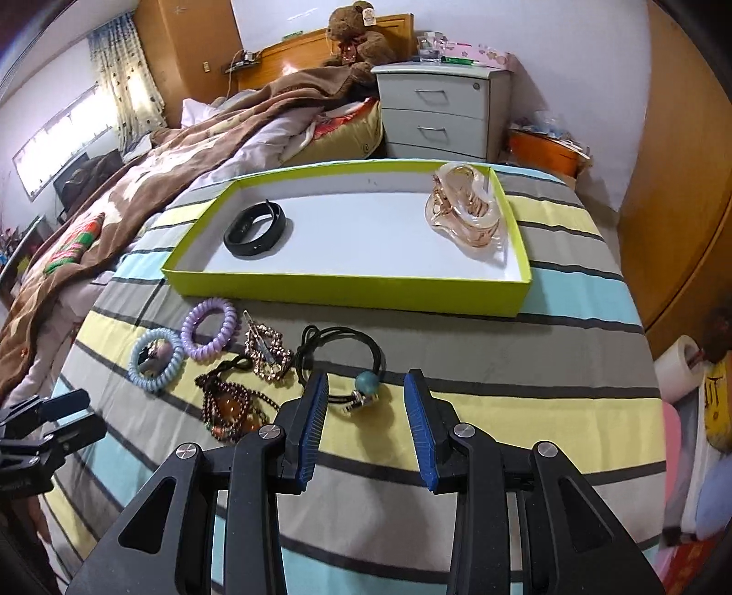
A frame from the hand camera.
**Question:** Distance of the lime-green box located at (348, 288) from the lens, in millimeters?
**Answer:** 166 mm

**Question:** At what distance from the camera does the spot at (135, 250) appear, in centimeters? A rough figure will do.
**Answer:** 30 cm

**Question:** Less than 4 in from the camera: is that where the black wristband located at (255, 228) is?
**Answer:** no

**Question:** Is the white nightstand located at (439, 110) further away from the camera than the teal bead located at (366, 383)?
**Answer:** yes

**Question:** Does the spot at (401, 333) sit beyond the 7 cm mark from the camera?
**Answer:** yes

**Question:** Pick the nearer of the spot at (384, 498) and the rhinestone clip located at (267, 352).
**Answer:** the spot at (384, 498)

